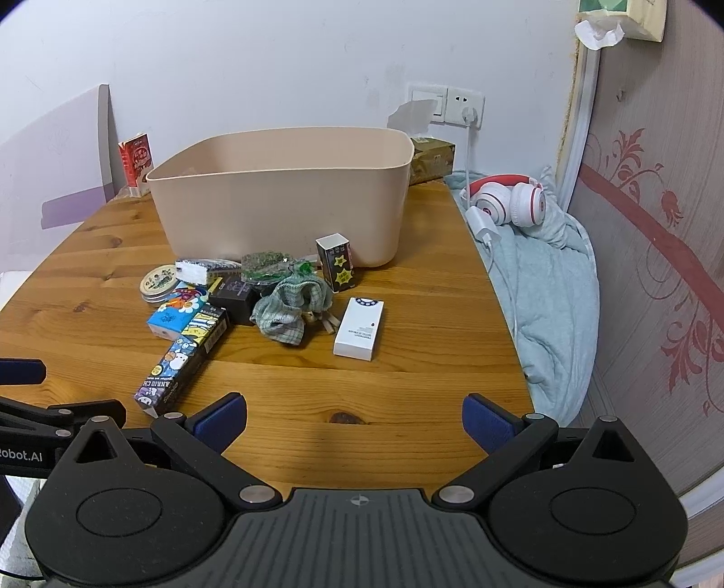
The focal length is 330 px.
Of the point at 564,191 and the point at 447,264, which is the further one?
the point at 564,191

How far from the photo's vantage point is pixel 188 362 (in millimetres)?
246

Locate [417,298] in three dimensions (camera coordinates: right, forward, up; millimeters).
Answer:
(60, 335, 20)

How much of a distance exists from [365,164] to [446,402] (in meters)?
0.358

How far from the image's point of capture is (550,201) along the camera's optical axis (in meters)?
0.583

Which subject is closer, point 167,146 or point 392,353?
point 392,353

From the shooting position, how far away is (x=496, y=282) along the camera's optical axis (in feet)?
1.691

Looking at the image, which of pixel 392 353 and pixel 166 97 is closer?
pixel 392 353

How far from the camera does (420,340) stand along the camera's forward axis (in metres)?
0.293

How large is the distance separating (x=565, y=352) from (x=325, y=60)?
29.47 inches

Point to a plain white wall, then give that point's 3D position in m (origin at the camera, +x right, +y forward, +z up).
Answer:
(272, 59), at (-0.191, 0.573, 0.579)

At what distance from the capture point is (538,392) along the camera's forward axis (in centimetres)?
46.6

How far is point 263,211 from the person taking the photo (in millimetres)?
308

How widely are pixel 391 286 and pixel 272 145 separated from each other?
11.49 inches

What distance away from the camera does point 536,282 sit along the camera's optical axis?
0.521 metres

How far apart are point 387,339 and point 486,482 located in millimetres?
234

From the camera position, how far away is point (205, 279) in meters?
0.291

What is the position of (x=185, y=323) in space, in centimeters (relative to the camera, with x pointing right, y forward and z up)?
(-15.5, 27.7, -0.4)
